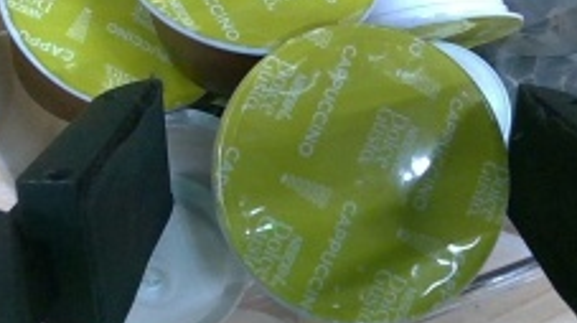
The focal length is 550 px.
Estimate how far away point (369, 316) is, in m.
0.092
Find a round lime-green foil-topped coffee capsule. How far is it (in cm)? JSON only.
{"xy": [359, 161], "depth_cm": 9.4}
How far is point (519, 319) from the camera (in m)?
0.173
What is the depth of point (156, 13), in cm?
9.8
